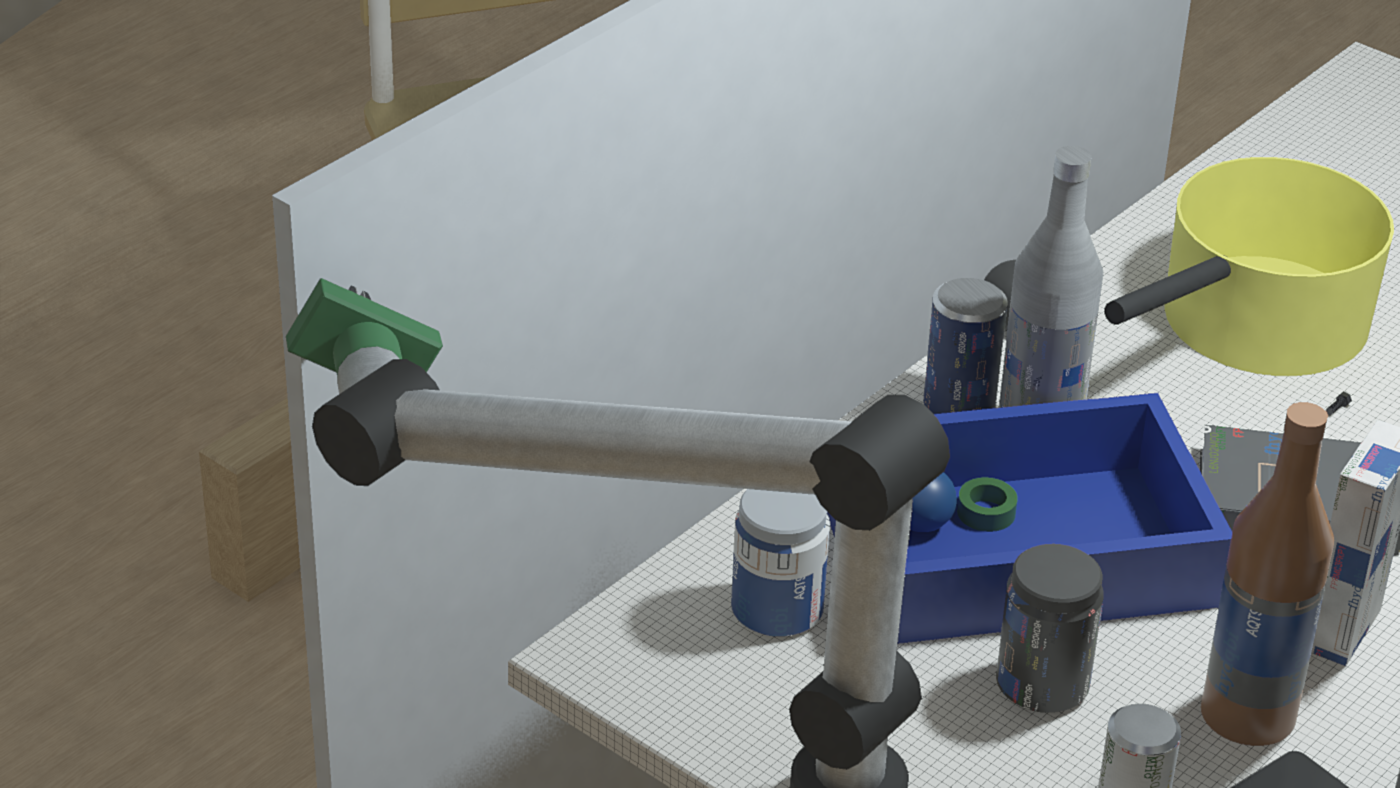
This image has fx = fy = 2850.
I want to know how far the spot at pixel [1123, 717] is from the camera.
It's about 208cm away.
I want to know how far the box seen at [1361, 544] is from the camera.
It's about 225cm away.
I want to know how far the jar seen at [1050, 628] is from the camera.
It's about 221cm away.
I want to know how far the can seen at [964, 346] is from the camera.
It's about 251cm away.
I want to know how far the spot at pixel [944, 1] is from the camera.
It's about 284cm away.
